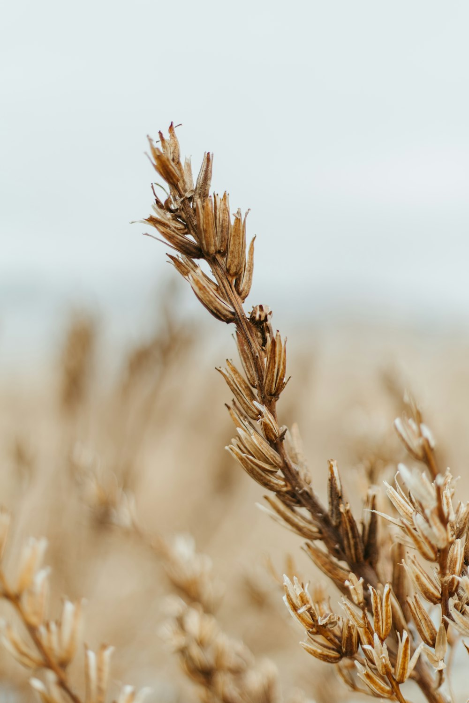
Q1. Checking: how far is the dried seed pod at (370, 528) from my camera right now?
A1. 20.6 cm

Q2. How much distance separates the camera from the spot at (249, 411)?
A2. 19.5 cm

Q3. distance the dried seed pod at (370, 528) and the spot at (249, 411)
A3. 5.5 cm

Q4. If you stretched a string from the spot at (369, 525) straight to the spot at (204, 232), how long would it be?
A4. 10.5 cm

